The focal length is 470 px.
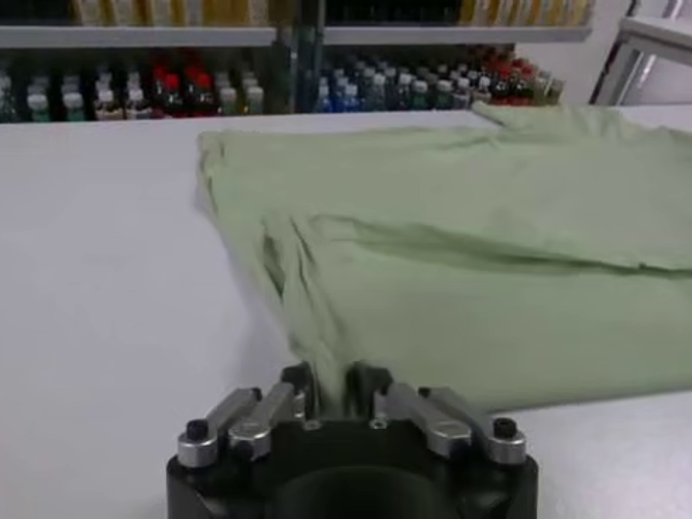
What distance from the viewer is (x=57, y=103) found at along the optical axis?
106.8cm

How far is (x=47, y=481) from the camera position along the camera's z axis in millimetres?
175

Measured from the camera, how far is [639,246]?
0.362 m

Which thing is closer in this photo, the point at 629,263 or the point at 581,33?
the point at 629,263

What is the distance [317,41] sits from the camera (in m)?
1.070

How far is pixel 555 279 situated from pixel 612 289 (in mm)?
36

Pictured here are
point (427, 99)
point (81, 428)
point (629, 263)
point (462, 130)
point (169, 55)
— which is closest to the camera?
point (81, 428)

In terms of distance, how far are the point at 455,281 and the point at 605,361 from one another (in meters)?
0.092

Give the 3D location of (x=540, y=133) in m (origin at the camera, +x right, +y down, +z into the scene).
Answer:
(0.212, -0.138, 0.529)

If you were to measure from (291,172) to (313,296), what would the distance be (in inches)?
6.37

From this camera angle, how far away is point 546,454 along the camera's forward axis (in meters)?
0.216

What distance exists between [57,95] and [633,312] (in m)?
1.259

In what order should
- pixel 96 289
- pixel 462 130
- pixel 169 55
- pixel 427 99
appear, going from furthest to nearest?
pixel 427 99, pixel 169 55, pixel 462 130, pixel 96 289

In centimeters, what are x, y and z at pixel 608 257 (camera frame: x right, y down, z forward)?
(18.3, -0.1, 34.0)

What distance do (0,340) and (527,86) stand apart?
1552 millimetres

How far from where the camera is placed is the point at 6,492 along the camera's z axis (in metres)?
0.169

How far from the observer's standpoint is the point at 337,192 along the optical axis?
0.377 metres

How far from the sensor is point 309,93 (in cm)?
114.3

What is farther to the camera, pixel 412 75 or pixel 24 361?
pixel 412 75

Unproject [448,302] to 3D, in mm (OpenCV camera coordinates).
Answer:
(61, 26, 286)

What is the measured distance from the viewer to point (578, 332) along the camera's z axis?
0.280 metres

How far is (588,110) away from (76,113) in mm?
1022
